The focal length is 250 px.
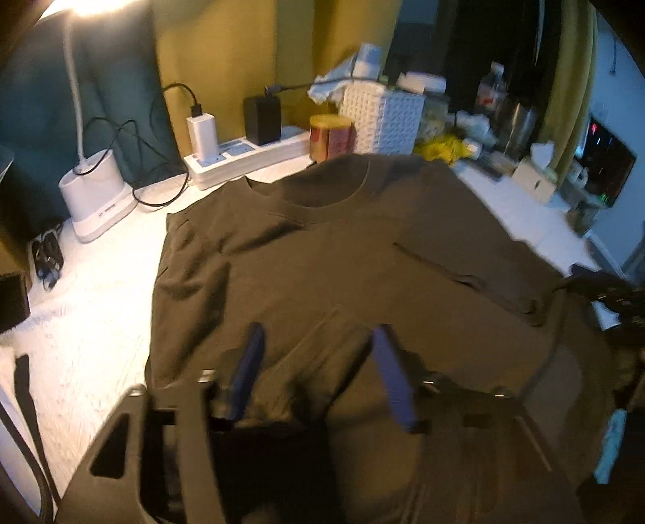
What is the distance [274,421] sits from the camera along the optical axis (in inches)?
4.91

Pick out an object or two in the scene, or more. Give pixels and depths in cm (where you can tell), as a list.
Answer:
- white desk lamp (95,198)
- power strip (250,155): 28.5 cm
- small red tin (329,137): 29.2 cm

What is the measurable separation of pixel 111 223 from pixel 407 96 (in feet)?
1.324

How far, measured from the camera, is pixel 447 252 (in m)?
0.227

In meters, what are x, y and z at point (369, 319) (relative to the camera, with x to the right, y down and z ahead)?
(0.037, 0.040, 0.180)

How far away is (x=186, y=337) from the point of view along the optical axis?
5.84 inches

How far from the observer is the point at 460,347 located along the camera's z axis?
0.167 metres

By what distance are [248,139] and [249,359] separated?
315mm

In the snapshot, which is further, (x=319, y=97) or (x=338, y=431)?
(x=319, y=97)

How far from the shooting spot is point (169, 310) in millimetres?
156

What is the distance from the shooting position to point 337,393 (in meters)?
0.143

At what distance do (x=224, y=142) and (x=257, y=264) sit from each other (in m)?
0.215

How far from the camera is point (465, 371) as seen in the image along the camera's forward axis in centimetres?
15.4

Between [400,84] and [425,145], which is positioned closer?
[400,84]

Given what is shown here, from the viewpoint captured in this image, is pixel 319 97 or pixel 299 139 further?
pixel 299 139

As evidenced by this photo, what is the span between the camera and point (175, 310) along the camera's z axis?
15.8cm

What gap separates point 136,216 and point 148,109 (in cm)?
14.3

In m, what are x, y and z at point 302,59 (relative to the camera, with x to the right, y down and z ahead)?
(-0.027, -0.307, 0.276)
